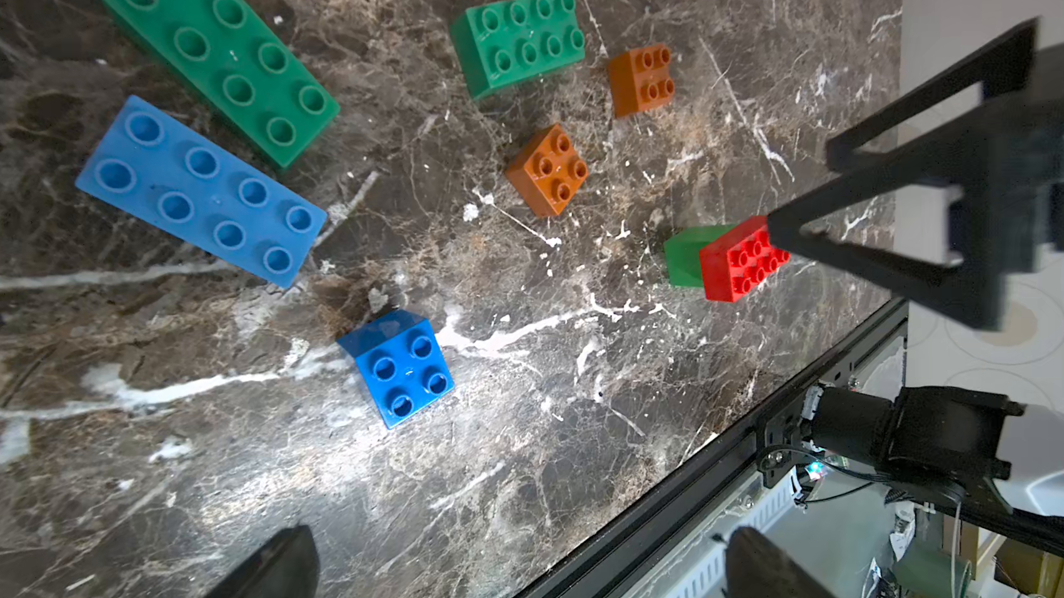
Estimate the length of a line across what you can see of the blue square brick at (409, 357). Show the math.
True size ≈ 3.1 cm
Edge pixels: (365, 383), (437, 342)
Apparent size = √((437 - 365)² + (383 - 342)²) = 83 px
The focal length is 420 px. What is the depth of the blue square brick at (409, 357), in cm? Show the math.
Distance from the camera = focal length · true size / apparent size = 420 · 3.1 / 83 = 15.7 cm
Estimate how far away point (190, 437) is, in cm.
16.3
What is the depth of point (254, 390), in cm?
17.3
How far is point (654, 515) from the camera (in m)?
0.332
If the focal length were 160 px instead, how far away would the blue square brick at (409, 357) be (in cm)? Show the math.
Distance from the camera = focal length · true size / apparent size = 160 · 3.1 / 83 = 6.0 cm
